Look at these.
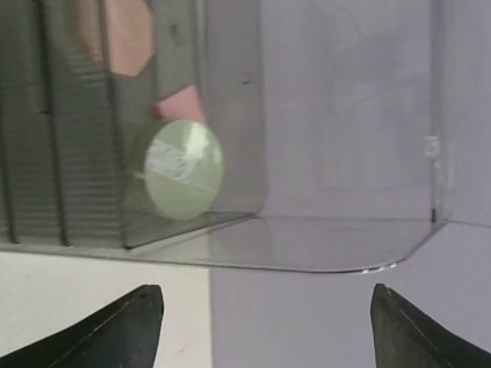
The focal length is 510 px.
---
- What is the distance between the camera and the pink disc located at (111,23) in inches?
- 13.5 inches
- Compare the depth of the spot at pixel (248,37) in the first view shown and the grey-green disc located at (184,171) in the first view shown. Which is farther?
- The spot at pixel (248,37) in the first view shown
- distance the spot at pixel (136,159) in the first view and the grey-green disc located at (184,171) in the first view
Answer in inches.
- 1.5 inches
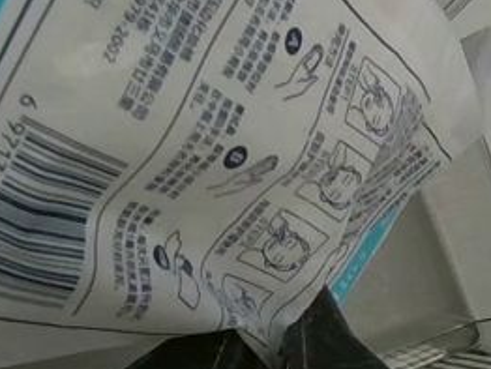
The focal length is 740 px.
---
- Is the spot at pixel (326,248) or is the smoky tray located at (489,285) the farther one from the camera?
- The smoky tray located at (489,285)
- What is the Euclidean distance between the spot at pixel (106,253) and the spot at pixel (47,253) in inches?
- 0.3 inches
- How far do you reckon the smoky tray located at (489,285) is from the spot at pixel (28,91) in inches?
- 8.3 inches
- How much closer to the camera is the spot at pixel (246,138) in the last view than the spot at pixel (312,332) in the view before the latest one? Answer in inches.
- 20.0 inches
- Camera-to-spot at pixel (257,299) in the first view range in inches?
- 25.7 inches
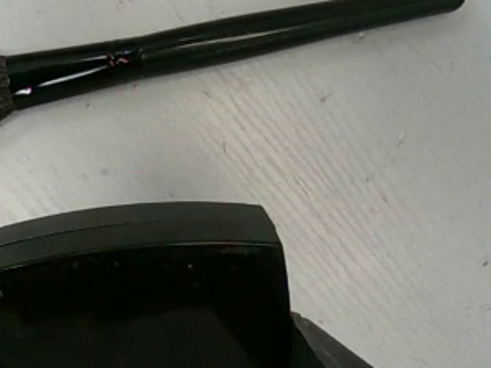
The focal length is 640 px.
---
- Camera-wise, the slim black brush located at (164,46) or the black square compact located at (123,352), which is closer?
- The black square compact
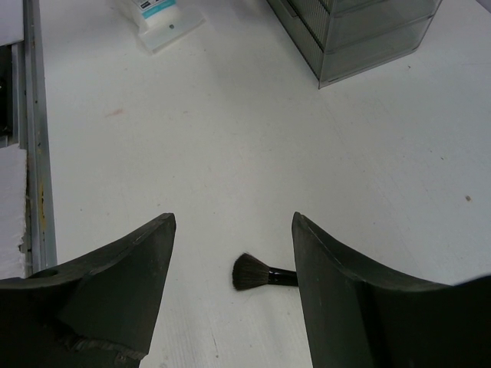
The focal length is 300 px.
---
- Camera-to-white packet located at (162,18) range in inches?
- 19.0 inches
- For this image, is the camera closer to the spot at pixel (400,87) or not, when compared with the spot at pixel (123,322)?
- No
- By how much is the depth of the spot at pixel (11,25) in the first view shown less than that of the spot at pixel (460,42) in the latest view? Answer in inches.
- 3.9 inches
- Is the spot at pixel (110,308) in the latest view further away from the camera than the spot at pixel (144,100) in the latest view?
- No
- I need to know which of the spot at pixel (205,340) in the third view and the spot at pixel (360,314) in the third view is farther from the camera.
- The spot at pixel (360,314) in the third view
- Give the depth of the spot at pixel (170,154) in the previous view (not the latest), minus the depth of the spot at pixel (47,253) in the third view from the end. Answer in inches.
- 5.0 inches
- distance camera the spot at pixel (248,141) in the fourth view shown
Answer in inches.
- 15.9 inches
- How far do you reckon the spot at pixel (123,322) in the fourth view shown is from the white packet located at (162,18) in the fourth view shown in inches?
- 20.3 inches
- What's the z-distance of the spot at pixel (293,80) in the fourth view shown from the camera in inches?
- 17.4 inches
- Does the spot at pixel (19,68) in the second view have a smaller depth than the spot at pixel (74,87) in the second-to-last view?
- Yes
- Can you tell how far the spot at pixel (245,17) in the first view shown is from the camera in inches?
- 17.9 inches
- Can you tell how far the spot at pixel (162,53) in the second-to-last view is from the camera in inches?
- 8.5 inches
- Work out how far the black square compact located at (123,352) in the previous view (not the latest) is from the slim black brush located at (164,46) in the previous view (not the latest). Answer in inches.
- 4.6 inches
